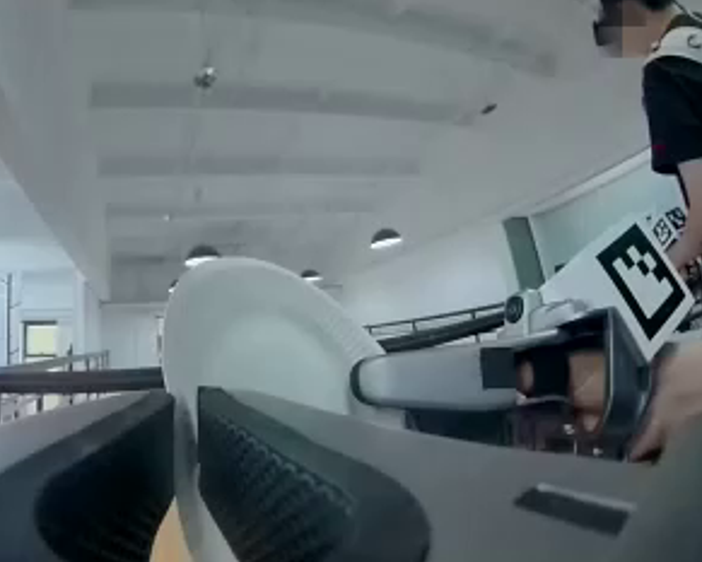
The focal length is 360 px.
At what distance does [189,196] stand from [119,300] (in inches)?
117.11

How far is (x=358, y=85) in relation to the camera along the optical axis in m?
4.23

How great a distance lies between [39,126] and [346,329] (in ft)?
7.55

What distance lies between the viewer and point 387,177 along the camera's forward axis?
6437 millimetres

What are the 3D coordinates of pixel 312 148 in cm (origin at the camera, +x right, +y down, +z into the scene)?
(-48.0, -192.5, 520.1)

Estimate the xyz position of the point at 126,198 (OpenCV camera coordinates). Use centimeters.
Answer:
(-344.1, -123.8, 485.1)

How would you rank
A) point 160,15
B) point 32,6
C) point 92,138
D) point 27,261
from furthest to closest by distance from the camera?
point 27,261, point 92,138, point 160,15, point 32,6

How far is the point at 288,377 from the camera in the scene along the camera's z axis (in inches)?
7.20

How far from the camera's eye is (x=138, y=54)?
258.9cm

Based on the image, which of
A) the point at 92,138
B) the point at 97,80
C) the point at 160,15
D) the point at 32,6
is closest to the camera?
the point at 32,6

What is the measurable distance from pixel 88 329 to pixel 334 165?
16.083ft

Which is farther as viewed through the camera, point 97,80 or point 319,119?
point 319,119

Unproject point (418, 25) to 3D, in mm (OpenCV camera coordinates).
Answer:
(874, -2468, 3334)

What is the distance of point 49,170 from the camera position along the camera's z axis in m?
1.73

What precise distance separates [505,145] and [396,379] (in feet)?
20.95

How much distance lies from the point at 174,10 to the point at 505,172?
5.31m

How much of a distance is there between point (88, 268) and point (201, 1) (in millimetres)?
3828

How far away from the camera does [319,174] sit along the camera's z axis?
566.5 cm

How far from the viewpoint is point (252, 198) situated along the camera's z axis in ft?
19.39

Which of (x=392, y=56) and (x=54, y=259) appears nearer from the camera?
(x=392, y=56)

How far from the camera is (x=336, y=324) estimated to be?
0.21m

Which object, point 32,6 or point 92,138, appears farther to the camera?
point 92,138

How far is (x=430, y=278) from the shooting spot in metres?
7.08
